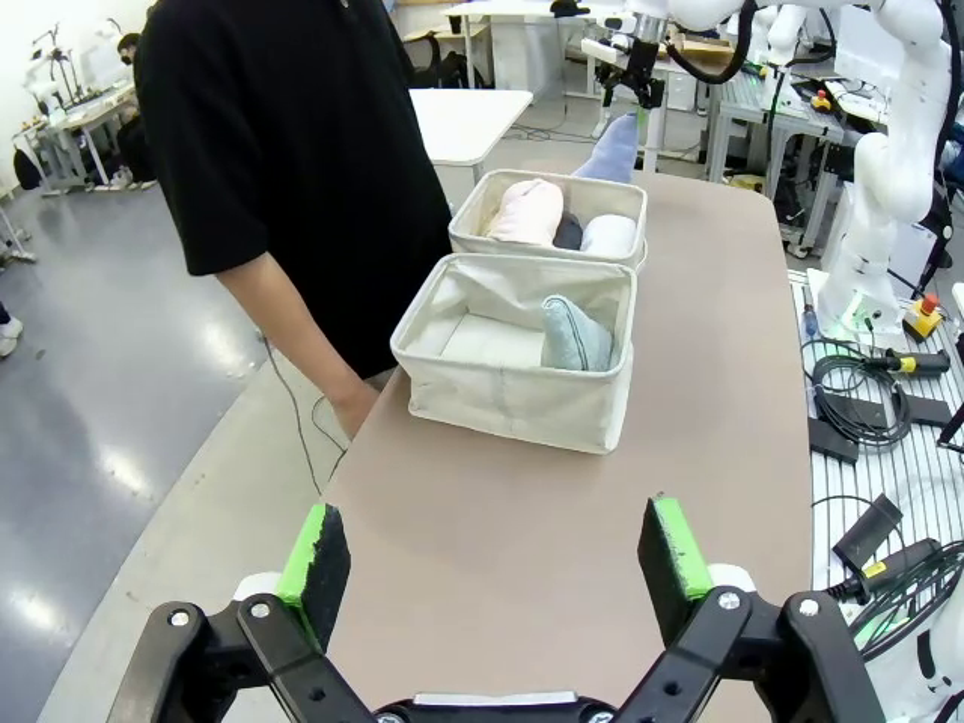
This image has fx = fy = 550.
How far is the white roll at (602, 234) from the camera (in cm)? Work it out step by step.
Real size ≈ 8.6 cm
Endpoints: (584, 231), (635, 241)
Apparent size = √((635 − 584)² + (241 − 231)²) = 52 px
Distance = focal length × real size ÷ apparent size = 550 × 8.6 ÷ 52 = 91.0 cm
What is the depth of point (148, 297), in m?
2.53
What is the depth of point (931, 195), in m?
0.70
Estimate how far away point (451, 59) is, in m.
3.51
